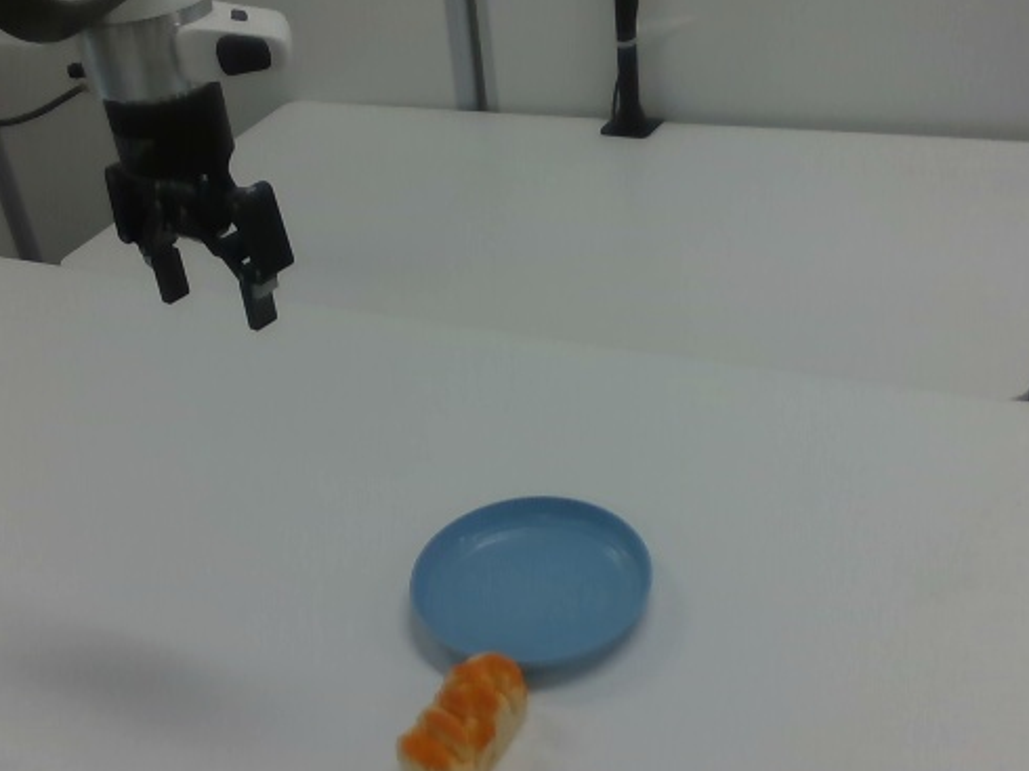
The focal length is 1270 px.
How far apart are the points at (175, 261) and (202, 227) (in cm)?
8.9
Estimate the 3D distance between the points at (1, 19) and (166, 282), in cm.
27.3
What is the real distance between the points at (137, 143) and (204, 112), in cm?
4.7
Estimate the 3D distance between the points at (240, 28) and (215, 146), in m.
0.079
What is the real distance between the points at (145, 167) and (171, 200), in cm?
4.7
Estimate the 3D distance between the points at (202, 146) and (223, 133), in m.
0.021
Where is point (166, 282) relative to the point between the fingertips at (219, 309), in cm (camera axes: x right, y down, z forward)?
-4.0, -2.1, 1.3
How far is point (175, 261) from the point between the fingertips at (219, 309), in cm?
5.2
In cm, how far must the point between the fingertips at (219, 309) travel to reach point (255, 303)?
5.3
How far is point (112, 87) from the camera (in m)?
0.782
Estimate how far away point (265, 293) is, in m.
0.860
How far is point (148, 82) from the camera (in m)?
0.777
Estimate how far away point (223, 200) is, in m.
0.833
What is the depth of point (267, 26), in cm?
78.9
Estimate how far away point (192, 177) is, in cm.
82.9
